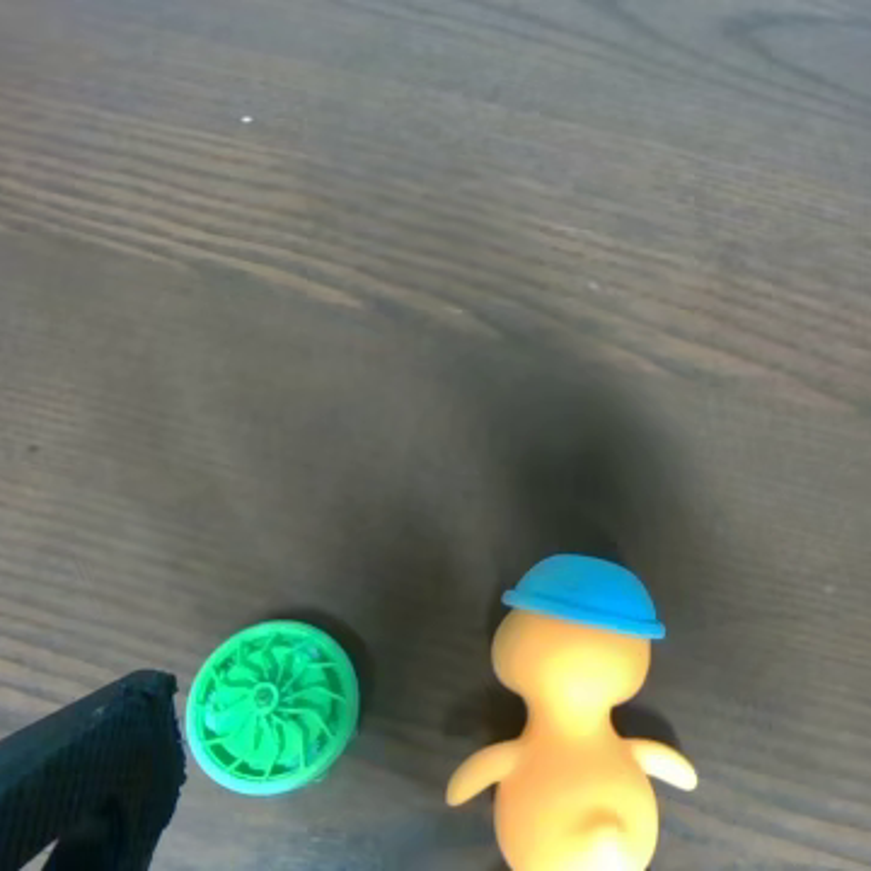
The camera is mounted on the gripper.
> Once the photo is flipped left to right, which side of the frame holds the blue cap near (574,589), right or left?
Left.
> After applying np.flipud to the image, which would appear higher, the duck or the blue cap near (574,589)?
The duck.
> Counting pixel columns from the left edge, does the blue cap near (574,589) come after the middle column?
Yes.
